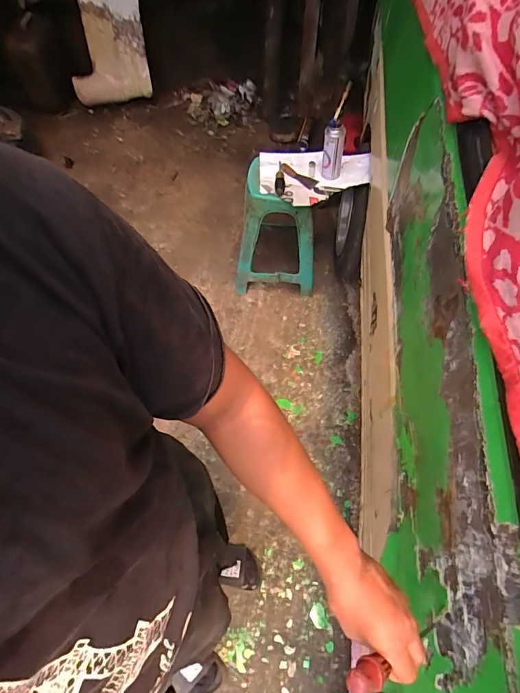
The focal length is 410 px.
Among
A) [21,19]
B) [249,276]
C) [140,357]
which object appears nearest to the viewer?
[140,357]

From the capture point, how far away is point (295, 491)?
406 millimetres

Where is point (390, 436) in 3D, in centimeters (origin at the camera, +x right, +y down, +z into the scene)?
(28.8, 20.0, 91.1)

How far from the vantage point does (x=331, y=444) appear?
1384 mm

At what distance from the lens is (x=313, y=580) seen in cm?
119.8

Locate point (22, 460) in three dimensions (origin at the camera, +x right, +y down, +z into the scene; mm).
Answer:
(-106, 51, 183)

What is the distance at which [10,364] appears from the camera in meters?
0.18

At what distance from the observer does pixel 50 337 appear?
0.647 ft

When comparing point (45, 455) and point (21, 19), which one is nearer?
point (45, 455)

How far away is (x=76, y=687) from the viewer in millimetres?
255

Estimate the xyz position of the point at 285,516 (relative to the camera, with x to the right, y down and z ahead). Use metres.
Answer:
(0.025, 0.170, 0.412)

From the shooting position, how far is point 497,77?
650 mm

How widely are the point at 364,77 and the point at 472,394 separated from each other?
6.075 feet

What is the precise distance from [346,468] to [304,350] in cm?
44.4

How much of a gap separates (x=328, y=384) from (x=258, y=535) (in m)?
0.56

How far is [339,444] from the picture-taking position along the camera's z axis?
1389mm

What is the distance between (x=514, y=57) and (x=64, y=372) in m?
0.75

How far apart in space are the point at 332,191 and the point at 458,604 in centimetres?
117.5

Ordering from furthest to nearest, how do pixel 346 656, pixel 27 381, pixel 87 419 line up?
1. pixel 346 656
2. pixel 87 419
3. pixel 27 381

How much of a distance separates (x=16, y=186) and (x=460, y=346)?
0.56 meters

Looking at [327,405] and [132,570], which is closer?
[132,570]

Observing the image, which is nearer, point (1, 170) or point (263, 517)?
point (1, 170)

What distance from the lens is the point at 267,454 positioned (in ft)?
1.29
